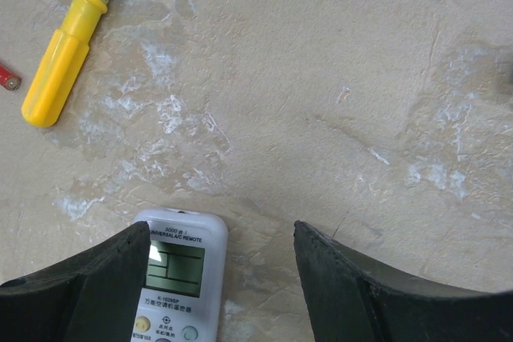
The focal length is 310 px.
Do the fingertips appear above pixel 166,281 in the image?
yes

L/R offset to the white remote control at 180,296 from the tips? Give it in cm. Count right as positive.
-2.1

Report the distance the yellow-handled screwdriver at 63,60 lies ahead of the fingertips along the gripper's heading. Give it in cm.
8.3

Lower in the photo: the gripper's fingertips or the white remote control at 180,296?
the white remote control at 180,296

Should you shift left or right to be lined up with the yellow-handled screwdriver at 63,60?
left

